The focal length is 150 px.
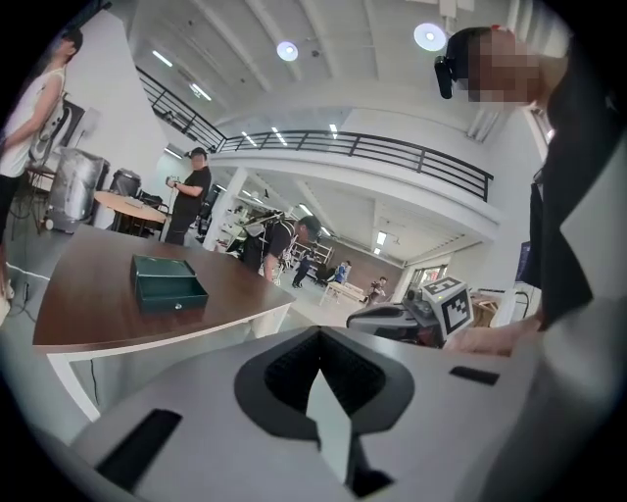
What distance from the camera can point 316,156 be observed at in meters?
2.361

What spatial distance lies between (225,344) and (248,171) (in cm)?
365.9

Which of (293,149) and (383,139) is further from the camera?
(293,149)

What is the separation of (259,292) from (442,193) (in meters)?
2.489

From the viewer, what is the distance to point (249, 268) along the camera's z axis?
47.24 inches

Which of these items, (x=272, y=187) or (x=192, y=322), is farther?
(x=272, y=187)

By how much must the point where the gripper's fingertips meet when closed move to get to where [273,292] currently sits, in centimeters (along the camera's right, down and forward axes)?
(-29.3, 21.9, 85.2)

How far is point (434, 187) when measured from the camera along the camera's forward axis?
1.657 m

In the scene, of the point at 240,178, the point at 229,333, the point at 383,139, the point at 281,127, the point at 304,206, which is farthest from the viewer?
the point at 281,127

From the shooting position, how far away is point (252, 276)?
1.062 meters

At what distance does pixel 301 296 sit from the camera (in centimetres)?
405.1

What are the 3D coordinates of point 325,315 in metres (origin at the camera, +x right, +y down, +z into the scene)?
(0.240, 1.542, 3.471)

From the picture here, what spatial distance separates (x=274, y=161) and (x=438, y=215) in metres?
3.123

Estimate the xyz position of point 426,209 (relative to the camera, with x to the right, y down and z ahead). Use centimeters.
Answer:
(156.2, -61.1, 176.7)

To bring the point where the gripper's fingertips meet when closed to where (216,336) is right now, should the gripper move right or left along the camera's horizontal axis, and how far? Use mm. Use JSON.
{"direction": "left", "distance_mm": 958}

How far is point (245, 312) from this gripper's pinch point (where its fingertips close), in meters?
0.624

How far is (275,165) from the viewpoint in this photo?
2.726 meters

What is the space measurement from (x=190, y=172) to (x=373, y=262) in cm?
809.3

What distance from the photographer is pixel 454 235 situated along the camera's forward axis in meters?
2.339

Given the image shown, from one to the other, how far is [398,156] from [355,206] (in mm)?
1638

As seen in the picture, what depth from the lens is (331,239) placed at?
649.6cm

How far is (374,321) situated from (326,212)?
4814 mm

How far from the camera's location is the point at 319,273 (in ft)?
20.146

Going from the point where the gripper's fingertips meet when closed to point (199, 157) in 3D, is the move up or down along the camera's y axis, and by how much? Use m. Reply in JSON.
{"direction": "up", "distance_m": 1.262}

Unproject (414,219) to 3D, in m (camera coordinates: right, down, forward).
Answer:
(2.010, -0.680, 2.652)

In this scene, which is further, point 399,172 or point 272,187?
point 272,187

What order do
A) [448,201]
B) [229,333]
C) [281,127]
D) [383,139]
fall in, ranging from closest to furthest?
[229,333], [448,201], [383,139], [281,127]
